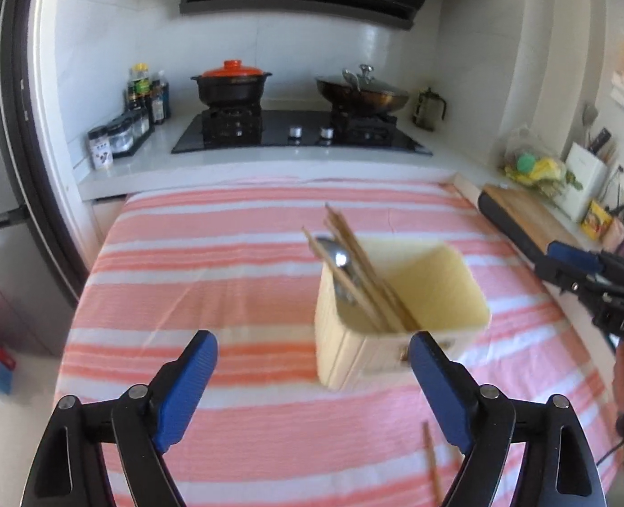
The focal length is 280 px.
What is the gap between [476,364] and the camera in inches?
12.41

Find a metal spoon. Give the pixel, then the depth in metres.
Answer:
(336, 259), 0.273 metres

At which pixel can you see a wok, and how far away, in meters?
[361, 92], 0.685 meters

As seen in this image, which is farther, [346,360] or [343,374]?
[343,374]

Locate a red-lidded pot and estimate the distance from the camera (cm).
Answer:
(231, 83), 64.7 cm

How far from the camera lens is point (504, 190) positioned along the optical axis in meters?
0.609

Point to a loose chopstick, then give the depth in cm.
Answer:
(431,461), 21.9 cm

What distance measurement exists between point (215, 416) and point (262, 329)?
12.6 cm

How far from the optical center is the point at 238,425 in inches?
9.57

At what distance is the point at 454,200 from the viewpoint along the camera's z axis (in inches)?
26.28

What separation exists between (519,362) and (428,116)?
3.505 ft

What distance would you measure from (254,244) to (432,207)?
16.90 inches

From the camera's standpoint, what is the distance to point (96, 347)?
27.2 cm

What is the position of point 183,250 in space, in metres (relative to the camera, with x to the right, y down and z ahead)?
(-0.214, -0.005, 0.427)

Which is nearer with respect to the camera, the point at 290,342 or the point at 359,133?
the point at 290,342

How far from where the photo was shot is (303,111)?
0.977 metres

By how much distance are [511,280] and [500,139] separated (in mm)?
592

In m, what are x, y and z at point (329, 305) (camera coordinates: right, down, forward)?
(0.016, 0.045, 0.239)

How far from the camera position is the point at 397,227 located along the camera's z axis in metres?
0.536

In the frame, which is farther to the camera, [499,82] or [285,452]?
[499,82]

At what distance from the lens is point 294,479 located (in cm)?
20.5

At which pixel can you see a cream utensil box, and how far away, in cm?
[437,285], 30.7 cm

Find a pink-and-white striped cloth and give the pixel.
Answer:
[224, 277]
